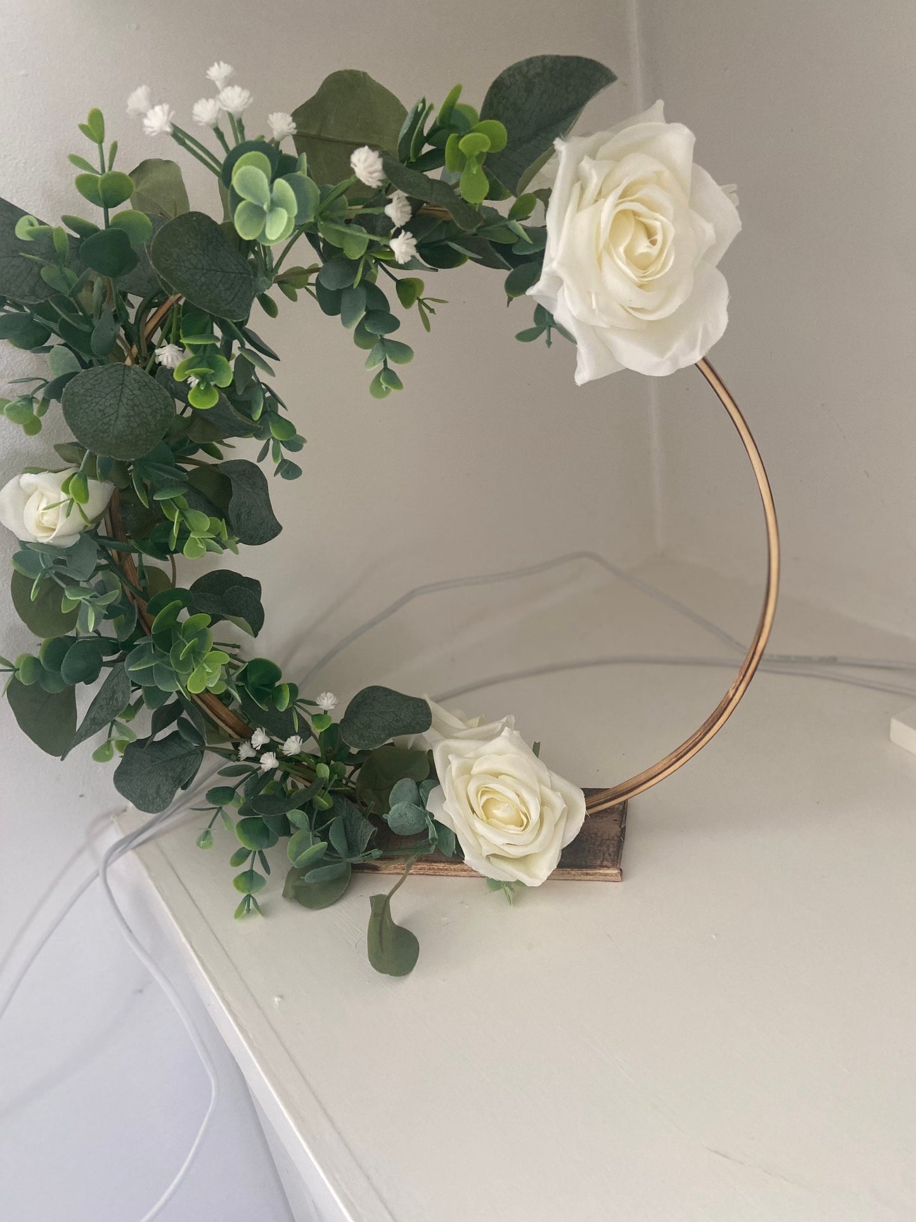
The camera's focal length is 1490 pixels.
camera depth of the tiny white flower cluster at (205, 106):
49.6 cm
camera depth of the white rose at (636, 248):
50.0 cm
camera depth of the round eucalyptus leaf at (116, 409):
52.3 cm
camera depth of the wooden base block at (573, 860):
65.2 cm
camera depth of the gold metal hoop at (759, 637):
59.4 cm
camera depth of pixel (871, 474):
77.5 cm
